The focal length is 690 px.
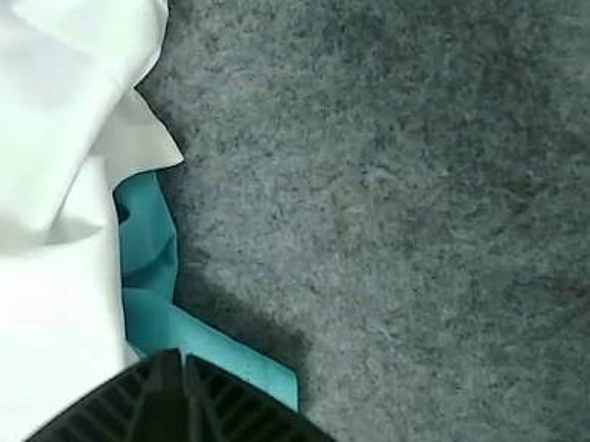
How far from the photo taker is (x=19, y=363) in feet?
0.635

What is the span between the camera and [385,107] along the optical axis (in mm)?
256

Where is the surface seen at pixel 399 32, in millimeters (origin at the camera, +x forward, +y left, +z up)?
(255, -37, 67)

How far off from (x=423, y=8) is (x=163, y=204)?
11.6cm

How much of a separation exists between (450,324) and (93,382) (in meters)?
0.133

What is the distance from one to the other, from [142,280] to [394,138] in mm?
105

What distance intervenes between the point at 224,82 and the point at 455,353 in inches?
5.20

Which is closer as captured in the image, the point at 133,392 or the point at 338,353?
the point at 133,392

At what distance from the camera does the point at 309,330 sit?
0.855 ft

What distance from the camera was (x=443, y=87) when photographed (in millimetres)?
255

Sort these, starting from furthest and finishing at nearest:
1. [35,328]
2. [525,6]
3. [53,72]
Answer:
1. [525,6]
2. [53,72]
3. [35,328]

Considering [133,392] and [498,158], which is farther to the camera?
[498,158]

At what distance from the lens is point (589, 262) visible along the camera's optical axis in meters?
0.258

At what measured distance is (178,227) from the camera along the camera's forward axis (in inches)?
10.20

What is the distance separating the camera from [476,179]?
0.842ft

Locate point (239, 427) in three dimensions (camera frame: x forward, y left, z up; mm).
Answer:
(107, 9, -33)

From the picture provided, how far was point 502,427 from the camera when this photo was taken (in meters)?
0.261

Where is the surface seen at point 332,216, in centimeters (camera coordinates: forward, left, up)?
(25.8, -1.4, 0.2)

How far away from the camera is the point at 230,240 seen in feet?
0.850

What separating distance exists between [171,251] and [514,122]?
0.433 ft

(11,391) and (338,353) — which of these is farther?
(338,353)

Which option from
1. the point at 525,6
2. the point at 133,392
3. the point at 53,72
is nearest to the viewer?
the point at 133,392

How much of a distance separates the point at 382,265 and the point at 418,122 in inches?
2.10
